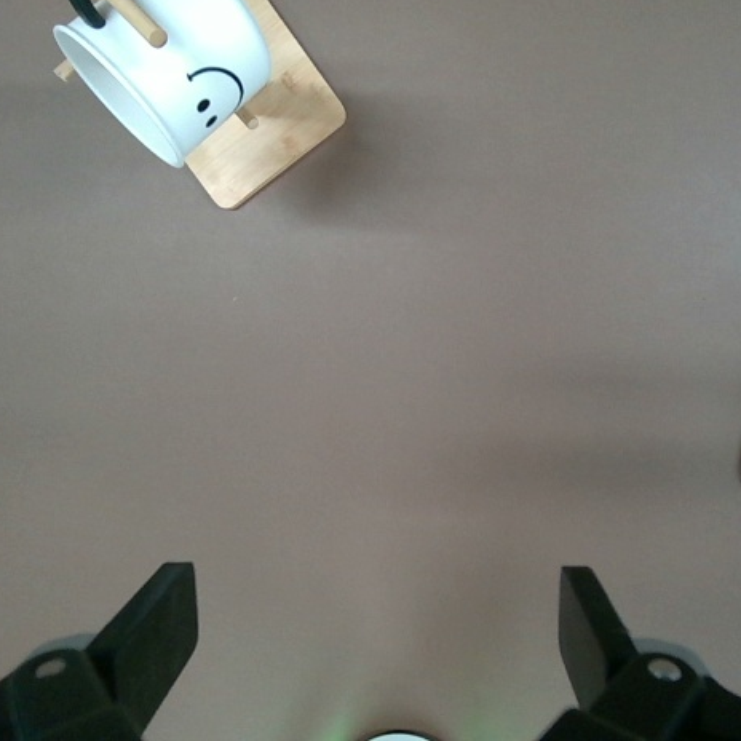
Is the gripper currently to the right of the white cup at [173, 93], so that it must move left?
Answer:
Yep.
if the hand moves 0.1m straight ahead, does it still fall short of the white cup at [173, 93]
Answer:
Yep.
